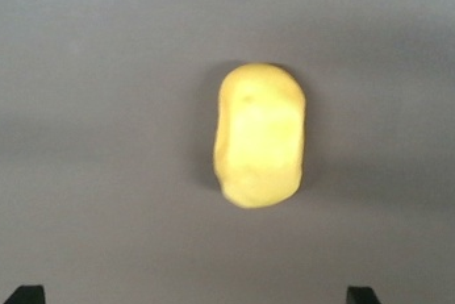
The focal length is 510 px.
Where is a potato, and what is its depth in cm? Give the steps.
Pixel: (261, 133)
Endpoints: (254, 206), (266, 63)
Span in pixels = sqrt((266 - 254)^2 + (206 - 63)^2) = 144 px
True span ≈ 8.3 cm
Distance from the camera = focal length * true span / span in pixels = 510 * 8.3 / 144 = 29.4 cm
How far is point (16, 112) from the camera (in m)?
0.34
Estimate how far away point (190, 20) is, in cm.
31.9
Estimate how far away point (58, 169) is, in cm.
34.9
